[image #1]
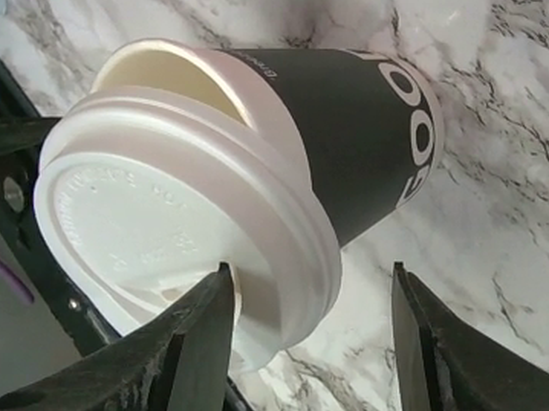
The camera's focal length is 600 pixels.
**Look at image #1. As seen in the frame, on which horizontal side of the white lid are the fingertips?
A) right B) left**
A) right

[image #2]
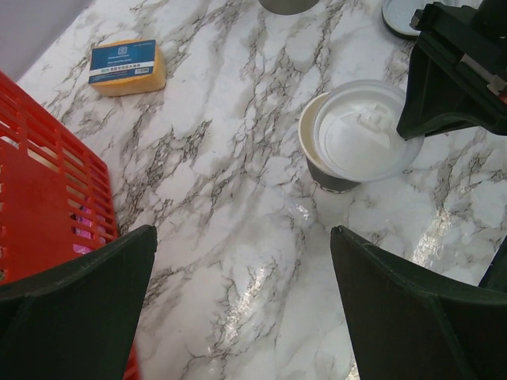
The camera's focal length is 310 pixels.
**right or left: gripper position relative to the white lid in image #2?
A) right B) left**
B) left

